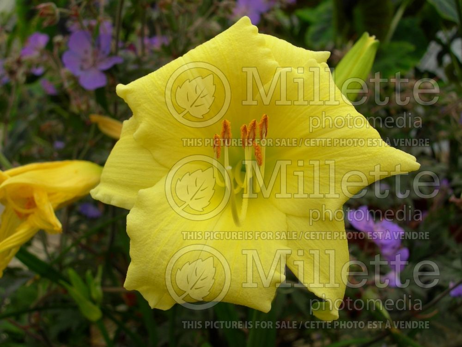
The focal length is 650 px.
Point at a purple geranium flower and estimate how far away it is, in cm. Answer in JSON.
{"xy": [382, 239], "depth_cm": 30.7}
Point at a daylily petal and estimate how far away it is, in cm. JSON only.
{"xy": [173, 240], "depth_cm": 23.1}
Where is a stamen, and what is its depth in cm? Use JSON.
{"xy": [215, 158], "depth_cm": 25.9}
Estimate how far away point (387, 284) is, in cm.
31.1
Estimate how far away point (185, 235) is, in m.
0.233
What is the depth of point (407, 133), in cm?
36.3
